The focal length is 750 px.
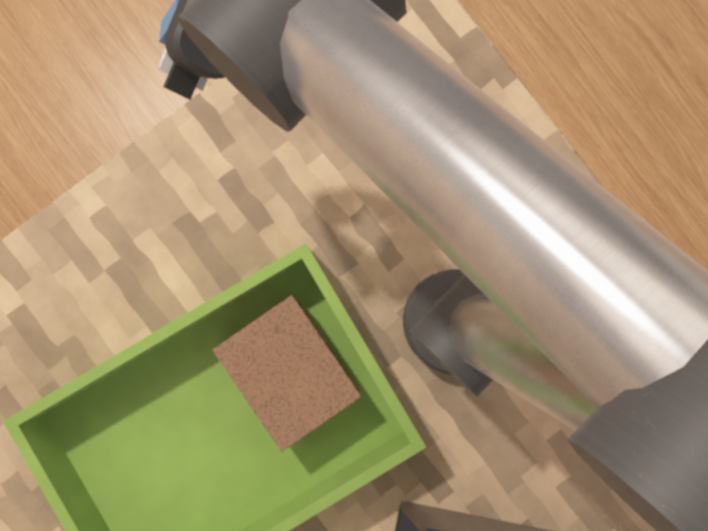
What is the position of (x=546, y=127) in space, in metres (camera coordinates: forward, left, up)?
(0.916, -0.235, 0.169)

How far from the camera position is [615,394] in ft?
0.966

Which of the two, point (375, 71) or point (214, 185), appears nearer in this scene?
point (375, 71)

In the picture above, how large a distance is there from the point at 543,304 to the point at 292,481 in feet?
2.120

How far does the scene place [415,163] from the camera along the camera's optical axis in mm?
351

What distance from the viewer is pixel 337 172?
0.906m

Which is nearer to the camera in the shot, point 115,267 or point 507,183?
point 507,183

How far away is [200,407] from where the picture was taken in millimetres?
890

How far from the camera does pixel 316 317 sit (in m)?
0.897

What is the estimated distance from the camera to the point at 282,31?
0.408m

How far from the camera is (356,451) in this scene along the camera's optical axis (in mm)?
895

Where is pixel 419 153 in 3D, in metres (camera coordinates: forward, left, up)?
(0.350, -0.031, 0.052)

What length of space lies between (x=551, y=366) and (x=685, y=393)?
0.157 meters

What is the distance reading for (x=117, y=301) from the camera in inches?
35.18

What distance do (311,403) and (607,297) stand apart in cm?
57.8

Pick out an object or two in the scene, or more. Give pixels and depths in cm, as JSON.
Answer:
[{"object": "box", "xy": [287, 373], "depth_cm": 83.4}]

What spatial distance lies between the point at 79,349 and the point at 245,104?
354 mm

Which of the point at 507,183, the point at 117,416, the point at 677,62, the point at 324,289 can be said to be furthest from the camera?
the point at 677,62
